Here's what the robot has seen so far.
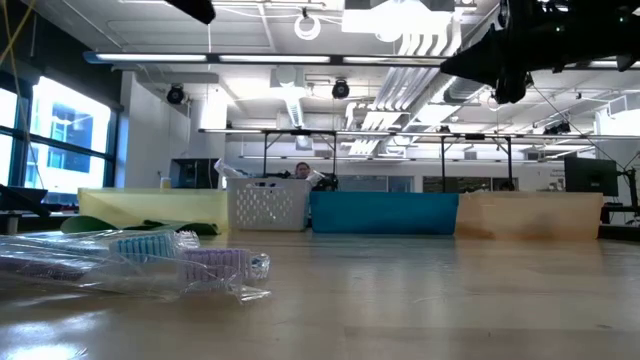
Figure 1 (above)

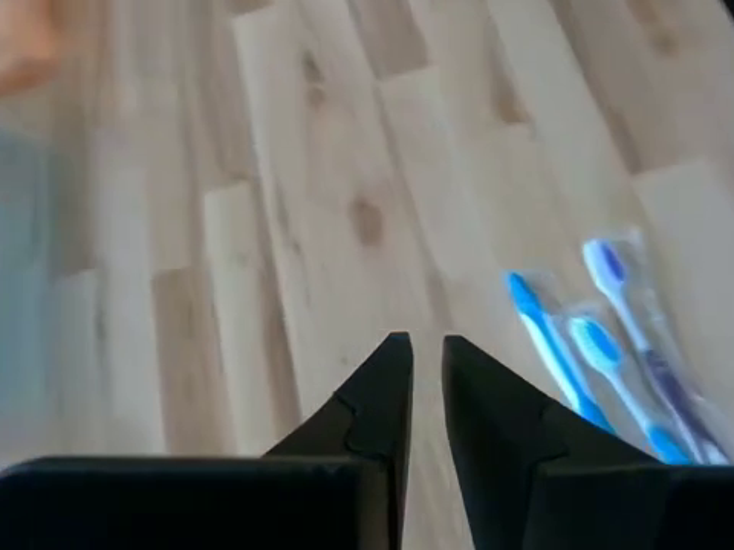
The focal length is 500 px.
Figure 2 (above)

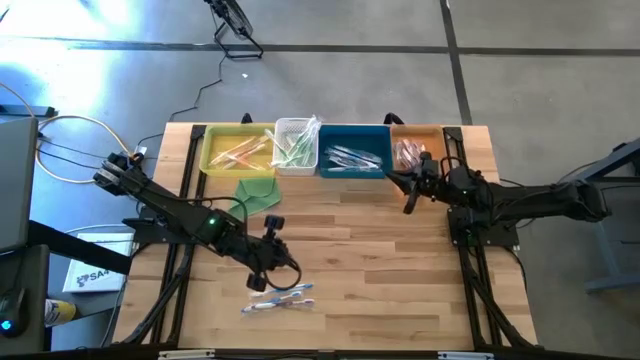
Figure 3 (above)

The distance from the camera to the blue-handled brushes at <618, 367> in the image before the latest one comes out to 255 millimeters.
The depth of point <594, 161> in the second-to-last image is 298 millimeters.
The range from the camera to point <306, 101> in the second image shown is 356 millimeters.
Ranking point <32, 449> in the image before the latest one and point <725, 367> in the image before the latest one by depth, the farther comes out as point <32, 449> in the image before the latest one.
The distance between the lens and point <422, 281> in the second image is 299 millimeters.
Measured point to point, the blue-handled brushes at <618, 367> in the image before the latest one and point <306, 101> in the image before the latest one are 266 millimeters apart.
